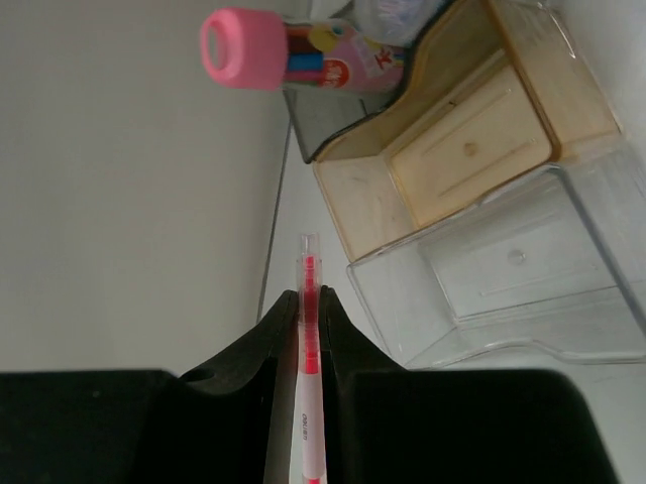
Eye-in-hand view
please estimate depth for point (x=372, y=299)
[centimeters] 27.8
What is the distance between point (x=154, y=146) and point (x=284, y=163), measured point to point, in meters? 0.145
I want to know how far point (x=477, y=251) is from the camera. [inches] 10.5
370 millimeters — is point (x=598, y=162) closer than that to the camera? yes
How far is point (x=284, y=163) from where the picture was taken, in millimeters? 474
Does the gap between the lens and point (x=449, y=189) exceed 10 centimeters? yes
